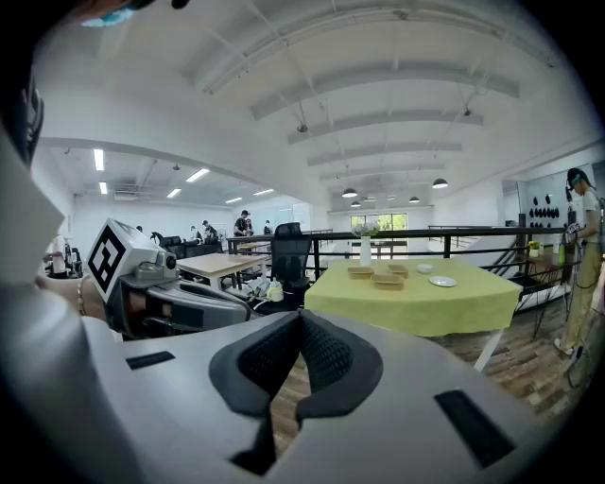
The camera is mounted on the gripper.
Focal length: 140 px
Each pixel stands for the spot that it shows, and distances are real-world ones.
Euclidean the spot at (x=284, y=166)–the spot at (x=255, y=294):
12 feet
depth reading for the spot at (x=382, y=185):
20 feet
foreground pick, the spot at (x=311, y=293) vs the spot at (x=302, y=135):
the spot at (x=311, y=293)
